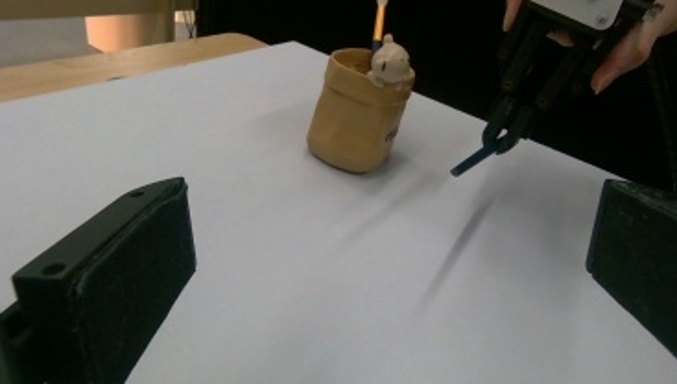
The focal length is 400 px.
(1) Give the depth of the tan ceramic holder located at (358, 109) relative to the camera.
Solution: 11.5 inches
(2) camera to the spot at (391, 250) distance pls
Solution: 10.2 inches
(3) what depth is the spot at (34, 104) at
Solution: 11.9 inches
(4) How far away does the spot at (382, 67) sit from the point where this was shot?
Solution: 10.5 inches
